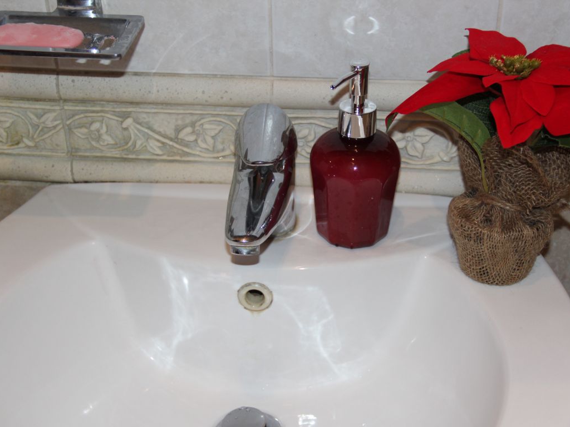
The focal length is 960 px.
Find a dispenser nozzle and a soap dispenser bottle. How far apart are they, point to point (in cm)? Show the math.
Dispenser nozzle: at (356, 103), depth ≈ 83.1 cm
Soap dispenser bottle: at (354, 170), depth ≈ 84.4 cm
Offset across the image ≈ 5.8 cm
Depth offset = 84.4 - 83.1 = 1.3 cm
Straight-line distance = sqrt(offset across the image^2 + depth offset^2) = sqrt(5.8^2 + 1.3^2) = 5.9 cm
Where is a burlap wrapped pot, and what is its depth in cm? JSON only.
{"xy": [507, 208], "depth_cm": 80.5}
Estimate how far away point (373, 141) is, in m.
0.85
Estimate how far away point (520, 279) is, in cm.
84.7
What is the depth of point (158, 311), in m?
0.90
